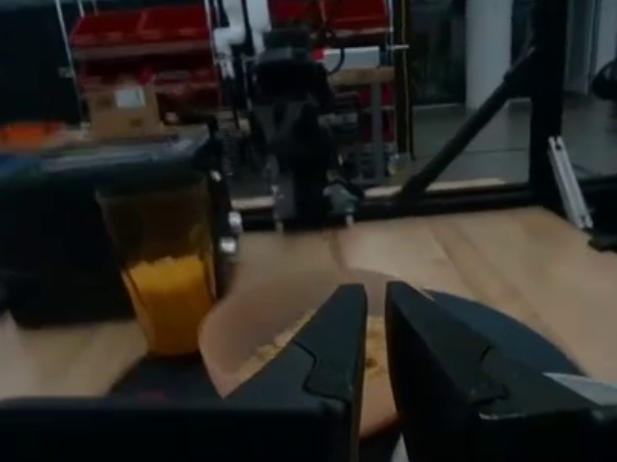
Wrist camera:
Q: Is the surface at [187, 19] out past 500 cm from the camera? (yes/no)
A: No
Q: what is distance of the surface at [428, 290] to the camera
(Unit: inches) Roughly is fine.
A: 21 in
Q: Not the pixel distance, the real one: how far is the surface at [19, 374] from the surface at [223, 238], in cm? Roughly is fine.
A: 24 cm
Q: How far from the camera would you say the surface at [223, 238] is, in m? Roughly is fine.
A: 0.60 m
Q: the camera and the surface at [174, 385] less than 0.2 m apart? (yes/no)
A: No
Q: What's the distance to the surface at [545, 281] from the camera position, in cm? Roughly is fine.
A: 53 cm
